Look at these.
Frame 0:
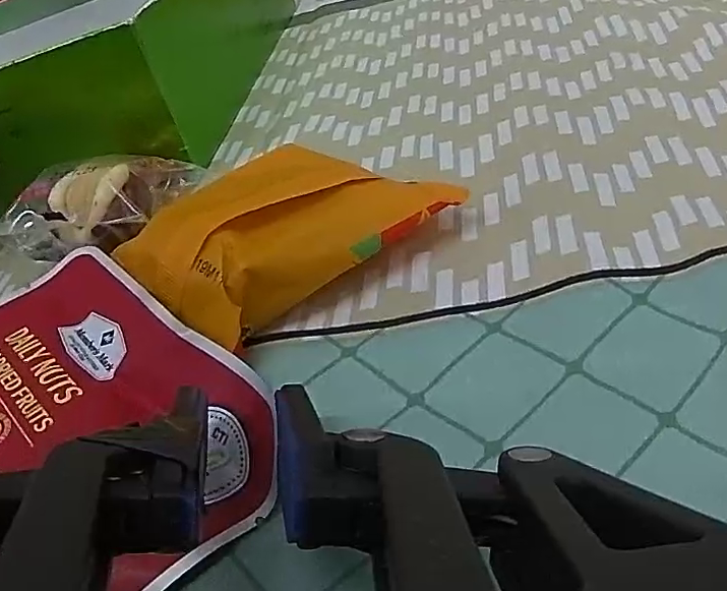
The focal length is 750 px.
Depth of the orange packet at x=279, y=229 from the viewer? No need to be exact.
21 centimeters

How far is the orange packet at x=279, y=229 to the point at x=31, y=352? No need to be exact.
7 centimeters

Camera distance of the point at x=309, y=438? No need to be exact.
11 centimeters

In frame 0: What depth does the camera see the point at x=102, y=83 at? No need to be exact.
27 centimeters

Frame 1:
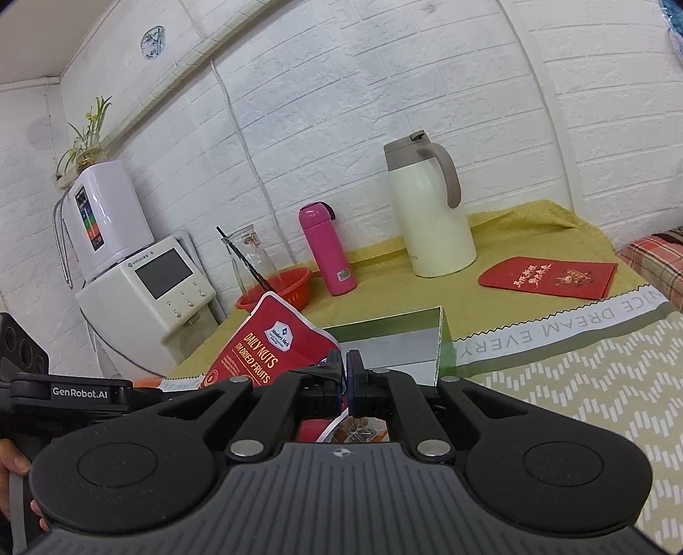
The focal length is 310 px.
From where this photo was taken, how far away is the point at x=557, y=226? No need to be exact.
53 centimeters

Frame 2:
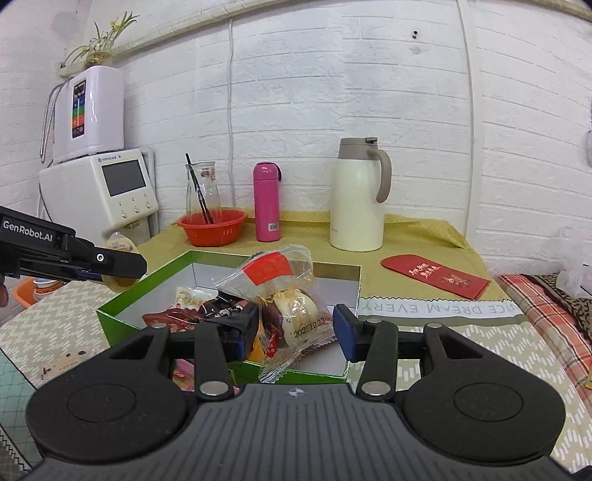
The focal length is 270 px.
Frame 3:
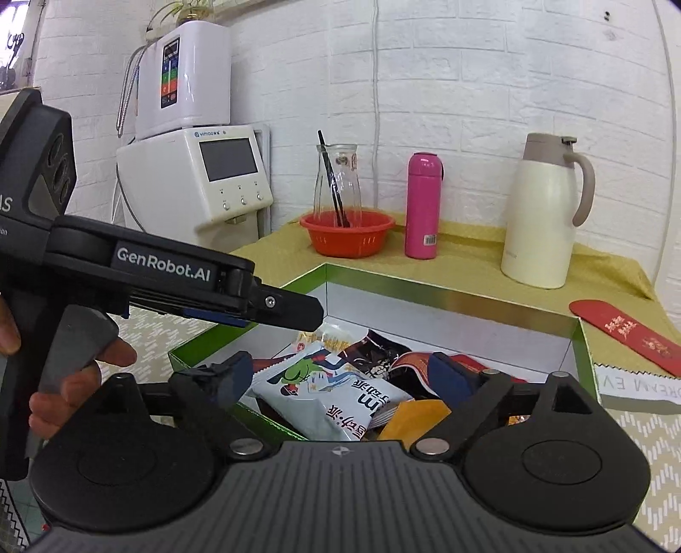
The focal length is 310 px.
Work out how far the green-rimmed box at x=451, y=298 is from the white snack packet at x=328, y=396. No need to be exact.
16 centimeters

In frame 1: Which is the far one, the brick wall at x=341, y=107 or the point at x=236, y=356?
The brick wall at x=341, y=107

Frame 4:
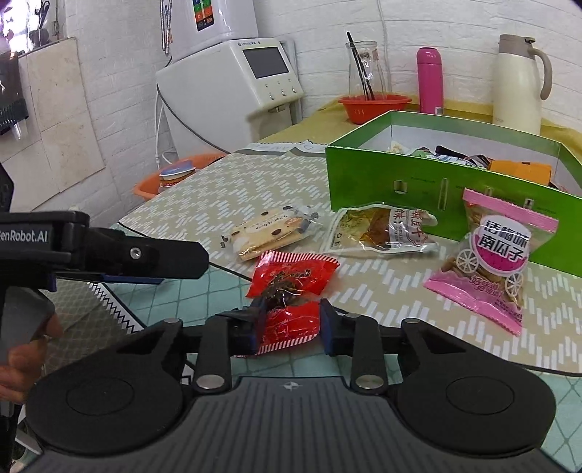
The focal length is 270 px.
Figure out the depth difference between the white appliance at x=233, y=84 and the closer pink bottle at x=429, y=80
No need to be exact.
13 centimeters

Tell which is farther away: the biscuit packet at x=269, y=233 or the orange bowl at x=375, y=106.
The orange bowl

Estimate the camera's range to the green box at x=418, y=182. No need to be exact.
20 centimeters

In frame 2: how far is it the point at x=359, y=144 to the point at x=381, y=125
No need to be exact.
13 centimeters

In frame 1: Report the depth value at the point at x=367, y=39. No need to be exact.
53 centimeters

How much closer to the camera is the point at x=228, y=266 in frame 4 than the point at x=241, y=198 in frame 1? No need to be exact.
53 centimeters

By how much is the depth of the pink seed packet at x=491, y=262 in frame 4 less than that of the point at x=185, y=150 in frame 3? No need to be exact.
45 centimeters

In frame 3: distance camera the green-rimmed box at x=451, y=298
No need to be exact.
29 centimeters

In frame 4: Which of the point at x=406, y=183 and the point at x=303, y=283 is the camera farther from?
The point at x=406, y=183

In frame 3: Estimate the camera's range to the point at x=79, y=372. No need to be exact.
9 centimeters

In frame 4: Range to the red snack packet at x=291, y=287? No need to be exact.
16 centimeters

